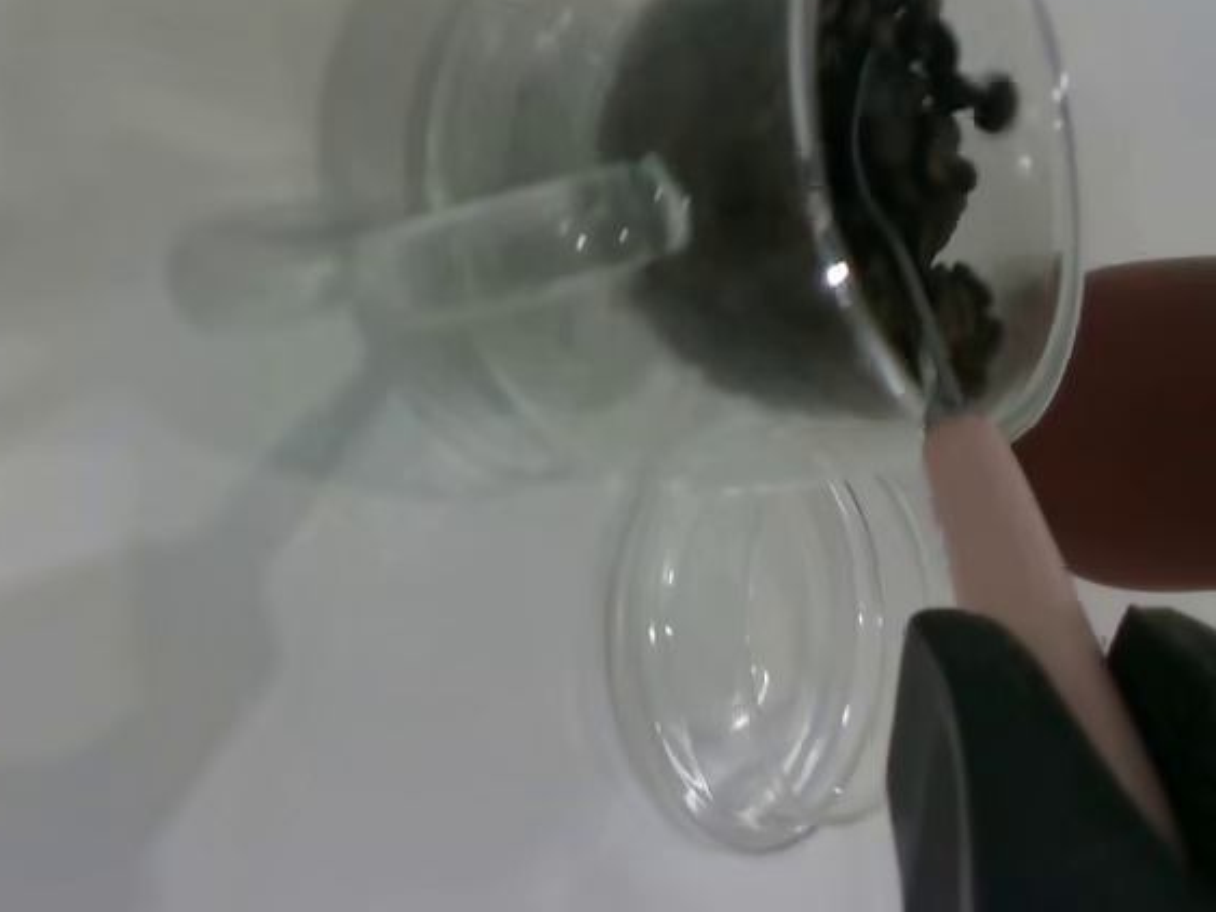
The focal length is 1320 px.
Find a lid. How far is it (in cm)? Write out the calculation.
Pixel: (763, 604)
Edge pixels: (719, 843), (797, 487)
Apparent size = sqrt((797 - 719)^2 + (843 - 487)^2) = 364 px
Real size ≈ 7.7 cm
Depth = focal length * real size / apparent size = 1320 * 7.7 / 364 = 27.9 cm
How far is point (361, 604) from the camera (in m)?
0.207
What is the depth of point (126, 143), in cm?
18.3
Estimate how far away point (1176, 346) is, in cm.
33.2
